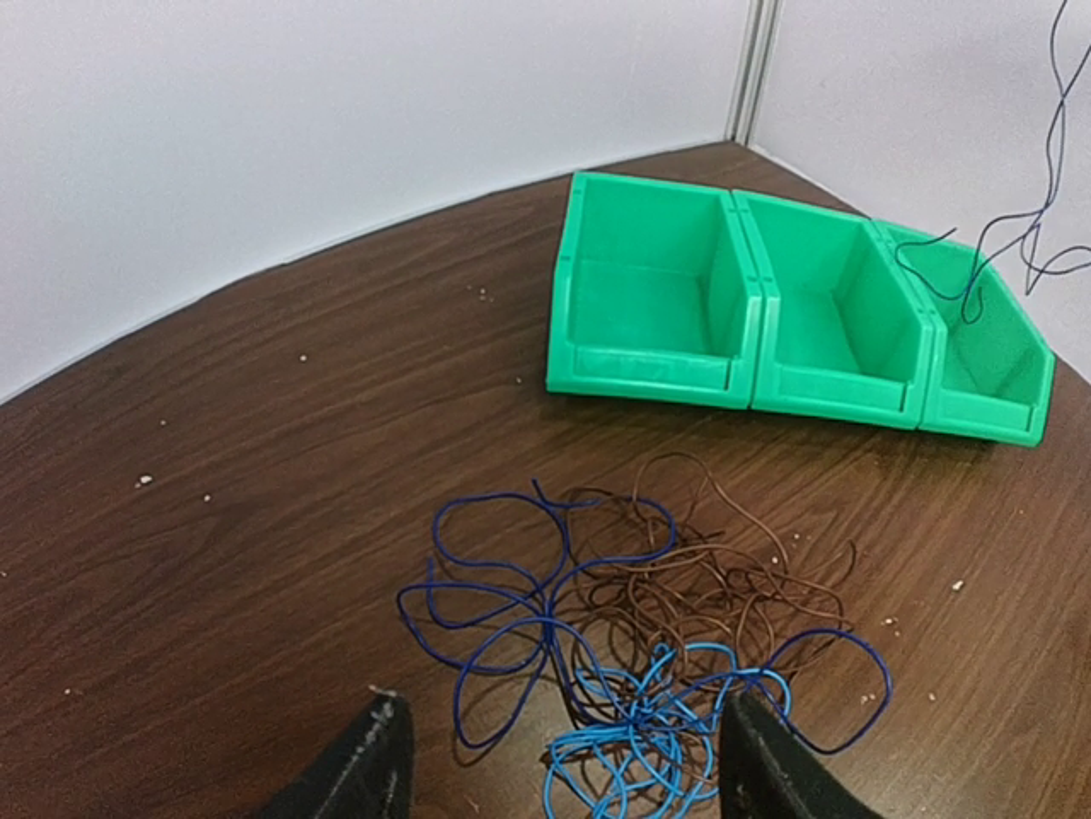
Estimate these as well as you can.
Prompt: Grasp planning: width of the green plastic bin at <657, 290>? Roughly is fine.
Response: Best guess: 12 centimetres.

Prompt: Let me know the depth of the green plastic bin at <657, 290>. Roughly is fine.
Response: Somewhere near 43 centimetres.

